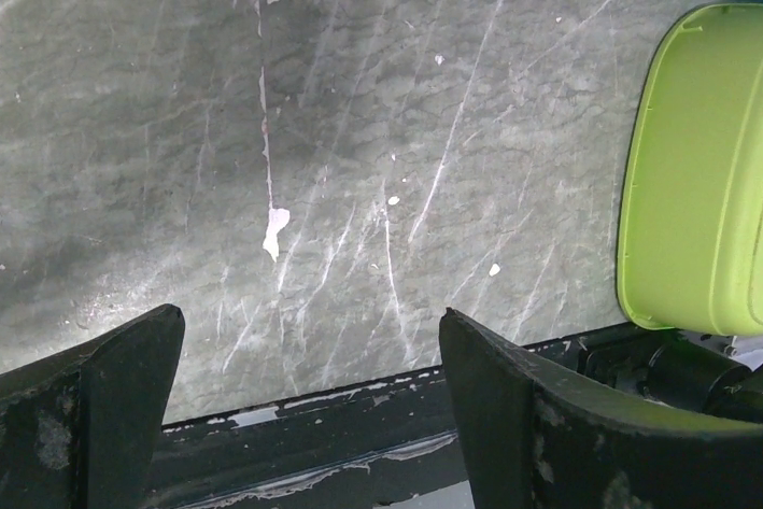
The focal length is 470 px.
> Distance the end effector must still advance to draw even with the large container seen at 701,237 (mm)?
To be level with the large container seen at 701,237, the gripper must still advance 153mm.
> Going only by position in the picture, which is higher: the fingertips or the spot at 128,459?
In the picture, the fingertips appear higher than the spot at 128,459.
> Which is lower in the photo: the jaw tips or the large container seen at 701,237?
In the photo, the jaw tips appear lower than the large container seen at 701,237.
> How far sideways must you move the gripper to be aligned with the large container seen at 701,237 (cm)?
The left/right gap between the gripper fingers and the large container seen at 701,237 measures 28.4cm right.
